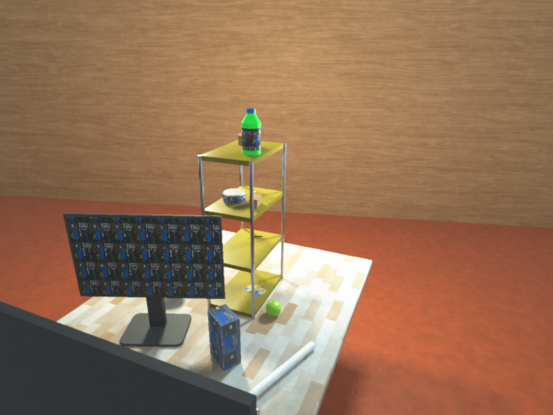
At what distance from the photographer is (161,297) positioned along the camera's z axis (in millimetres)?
1303

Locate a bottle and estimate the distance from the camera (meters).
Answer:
(251, 133), 1.248 meters

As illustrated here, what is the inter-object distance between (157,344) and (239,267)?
0.378 metres

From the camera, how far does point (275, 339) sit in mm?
1321

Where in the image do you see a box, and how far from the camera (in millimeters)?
[224,337], 1141 millimeters

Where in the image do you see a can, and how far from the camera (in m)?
(233,196), 1.380 m

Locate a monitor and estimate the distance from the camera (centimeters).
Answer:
(148, 266), 125.6 centimeters

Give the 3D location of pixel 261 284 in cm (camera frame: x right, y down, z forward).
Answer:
(-6.3, 33.0, 161.1)

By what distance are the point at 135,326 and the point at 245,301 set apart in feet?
1.346

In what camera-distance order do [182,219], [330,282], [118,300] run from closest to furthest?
[182,219]
[118,300]
[330,282]

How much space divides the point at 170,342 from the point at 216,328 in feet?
0.787

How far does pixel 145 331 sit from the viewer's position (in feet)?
4.394

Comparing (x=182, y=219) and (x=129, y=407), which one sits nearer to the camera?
(x=129, y=407)

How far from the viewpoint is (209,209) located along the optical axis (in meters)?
1.341

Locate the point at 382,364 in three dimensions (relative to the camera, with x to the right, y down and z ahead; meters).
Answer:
(0.578, 0.858, 2.055)

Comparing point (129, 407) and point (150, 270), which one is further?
point (150, 270)

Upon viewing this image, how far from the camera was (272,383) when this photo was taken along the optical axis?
1130 mm

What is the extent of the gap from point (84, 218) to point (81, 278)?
226mm

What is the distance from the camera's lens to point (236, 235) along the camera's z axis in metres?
1.600

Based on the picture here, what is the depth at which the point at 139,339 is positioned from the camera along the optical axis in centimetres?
130.0

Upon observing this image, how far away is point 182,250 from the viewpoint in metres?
1.232
